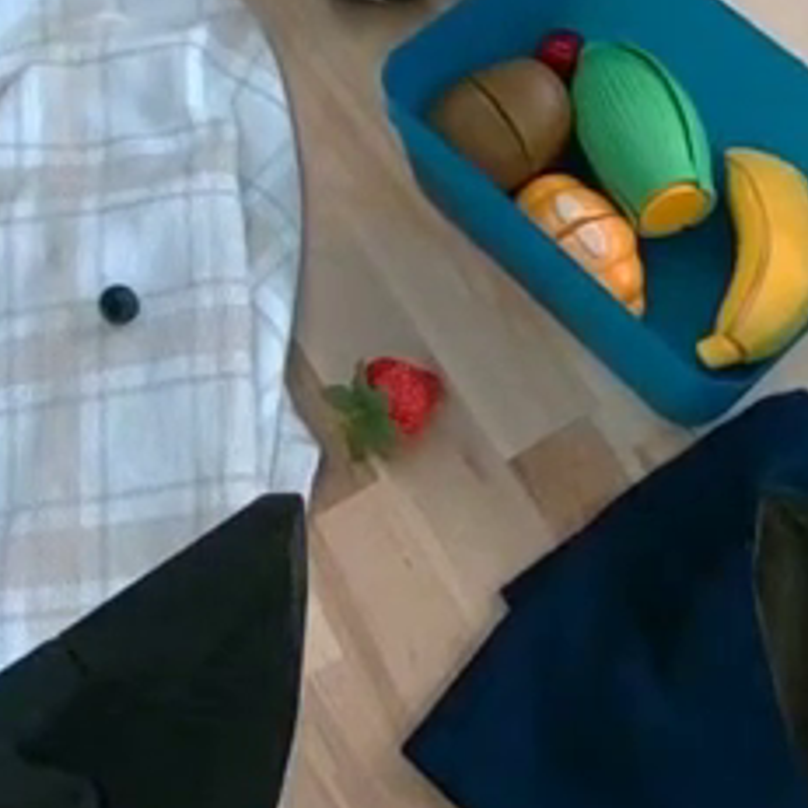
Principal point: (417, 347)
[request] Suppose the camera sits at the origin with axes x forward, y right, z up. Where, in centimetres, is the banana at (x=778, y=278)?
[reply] 43.2, 12.9, 2.5
